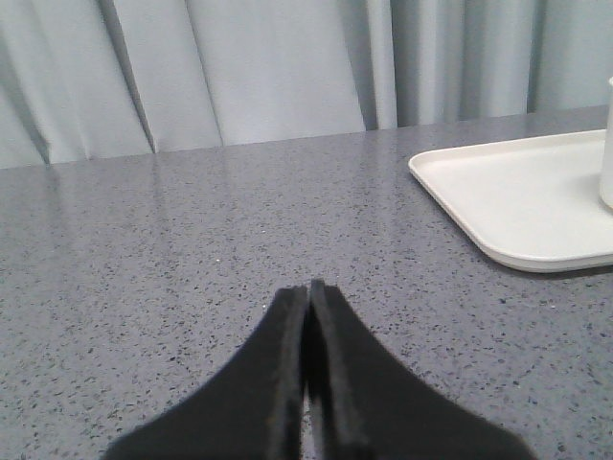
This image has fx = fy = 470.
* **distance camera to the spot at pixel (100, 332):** 263 mm
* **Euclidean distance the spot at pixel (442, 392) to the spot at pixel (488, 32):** 484 mm
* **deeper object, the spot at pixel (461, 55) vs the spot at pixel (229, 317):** The spot at pixel (461, 55)
